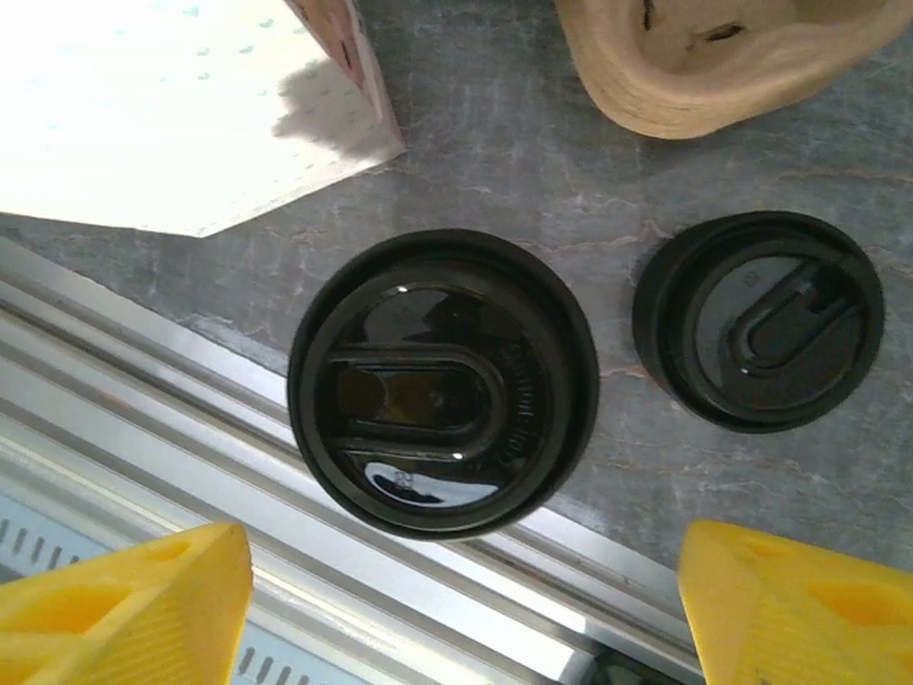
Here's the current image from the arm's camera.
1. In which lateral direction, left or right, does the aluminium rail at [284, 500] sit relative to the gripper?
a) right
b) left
b) left
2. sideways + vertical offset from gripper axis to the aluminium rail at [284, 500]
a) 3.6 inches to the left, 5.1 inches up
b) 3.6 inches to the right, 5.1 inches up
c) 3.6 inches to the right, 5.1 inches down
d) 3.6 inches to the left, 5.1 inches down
d) 3.6 inches to the left, 5.1 inches down
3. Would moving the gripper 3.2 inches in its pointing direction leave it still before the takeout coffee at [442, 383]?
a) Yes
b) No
b) No
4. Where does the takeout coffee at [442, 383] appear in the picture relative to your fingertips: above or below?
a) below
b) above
b) above
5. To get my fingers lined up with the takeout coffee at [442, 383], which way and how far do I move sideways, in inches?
0.2 inches to the left
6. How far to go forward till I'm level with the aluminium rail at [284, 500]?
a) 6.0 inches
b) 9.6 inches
a) 6.0 inches
